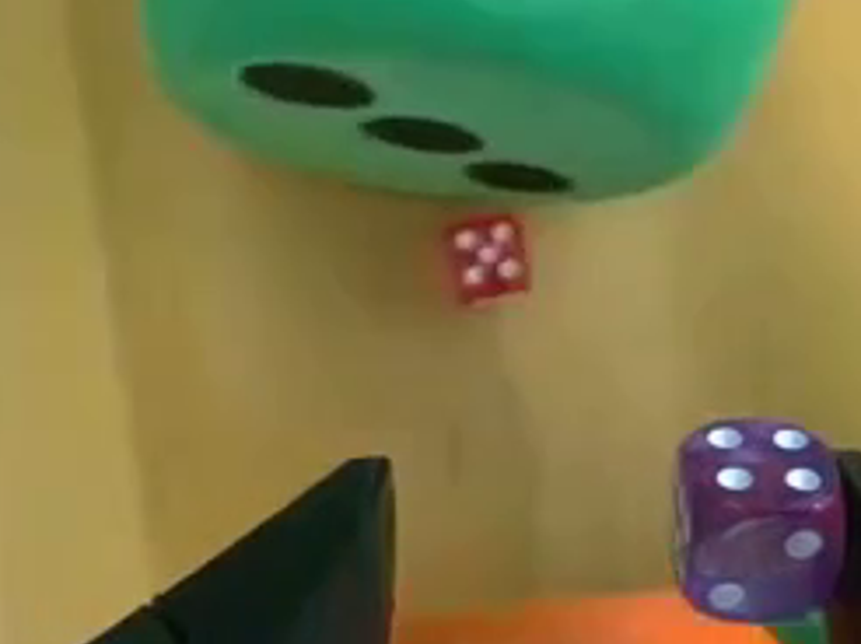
If the two objects were actually the same size, which would look bigger in the image, the small purple die at (754,516) or the small red die at (488,257)? The small purple die
Suppose the image were accidentally flipped left-to-right. On which side of centre would the small purple die at (754,516) then be, right or left? Left
After img = np.fliplr(img), which side of the small purple die at (754,516) is the small red die at (488,257) on, right or left? Right
